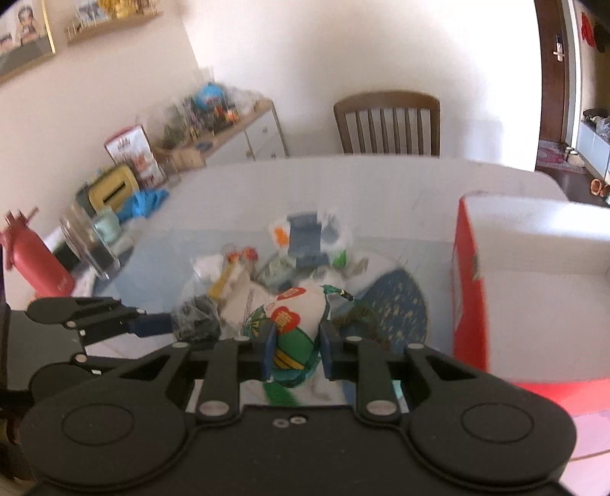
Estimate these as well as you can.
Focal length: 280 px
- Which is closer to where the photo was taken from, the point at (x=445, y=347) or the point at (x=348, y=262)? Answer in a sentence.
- From the camera's viewpoint, the closer of the point at (x=445, y=347) and the point at (x=348, y=262) is the point at (x=445, y=347).
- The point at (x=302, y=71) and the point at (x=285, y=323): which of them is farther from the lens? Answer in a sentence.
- Of the point at (x=302, y=71) and the point at (x=285, y=323), the one sitting further away is the point at (x=302, y=71).
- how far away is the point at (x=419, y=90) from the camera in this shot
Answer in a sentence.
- From the lens, the point at (x=419, y=90) is about 97.5cm away.
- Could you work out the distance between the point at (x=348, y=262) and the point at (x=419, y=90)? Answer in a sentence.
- Between the point at (x=348, y=262) and the point at (x=419, y=90), the distance is 105.0cm.
